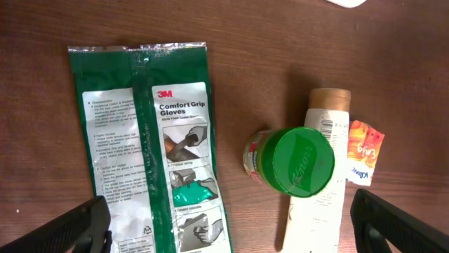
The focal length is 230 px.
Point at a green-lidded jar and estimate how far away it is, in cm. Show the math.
Position in the image: (289, 159)
Edge pixels: (289, 128), (289, 194)
Apparent span = 194 - 128 = 66 px
Real span ≈ 5.8 cm
Distance from the camera = focal length · real span / apparent span = 230 · 5.8 / 66 = 20.2 cm
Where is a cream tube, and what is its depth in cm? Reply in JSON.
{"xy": [312, 232], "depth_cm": 27.6}
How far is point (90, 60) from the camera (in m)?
0.234
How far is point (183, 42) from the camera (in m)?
0.275
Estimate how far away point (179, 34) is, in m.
0.274
